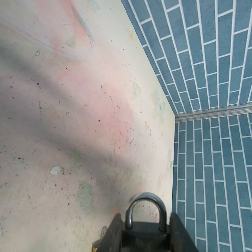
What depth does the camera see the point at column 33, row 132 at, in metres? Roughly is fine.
0.18 m
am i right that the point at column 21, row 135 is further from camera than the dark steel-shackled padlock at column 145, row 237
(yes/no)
Yes
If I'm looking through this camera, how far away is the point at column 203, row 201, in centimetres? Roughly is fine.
55 cm
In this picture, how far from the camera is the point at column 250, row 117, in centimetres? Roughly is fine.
59 cm
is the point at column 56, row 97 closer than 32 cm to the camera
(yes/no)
Yes
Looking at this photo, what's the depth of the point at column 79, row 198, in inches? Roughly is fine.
8 in
